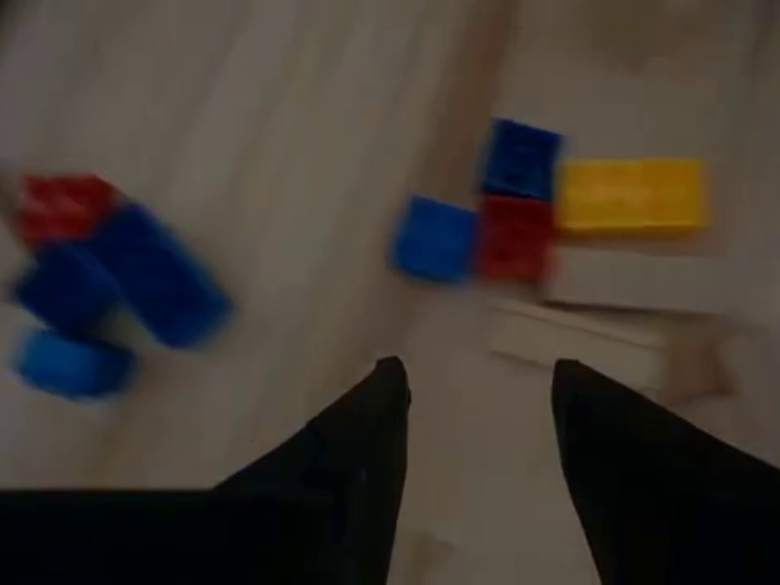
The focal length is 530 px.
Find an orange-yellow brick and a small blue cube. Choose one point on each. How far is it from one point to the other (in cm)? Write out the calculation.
Orange-yellow brick: pixel (621, 195), depth ≈ 23.3 cm
Small blue cube: pixel (80, 368), depth ≈ 21.5 cm
Gap across the image ≈ 24.1 cm
Depth gap = 23.3 - 21.5 = 1.8 cm
Distance = √(gap across the image² + depth gap²) = √(24.1² + 1.8²) = 24.2 cm
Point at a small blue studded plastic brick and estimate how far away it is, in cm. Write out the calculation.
Position in the image: (433, 249)
Opposite edges: (425, 277), (447, 204)
Span in pixels = √((447 - 425)² + (277 - 204)²) = 76 px
Real span ≈ 3.4 cm
Distance = focal length × real span / span in pixels = 530 × 3.4 / 76 = 23.7 cm
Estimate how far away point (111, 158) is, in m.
0.27
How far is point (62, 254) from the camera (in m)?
0.23
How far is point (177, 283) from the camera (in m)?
0.23
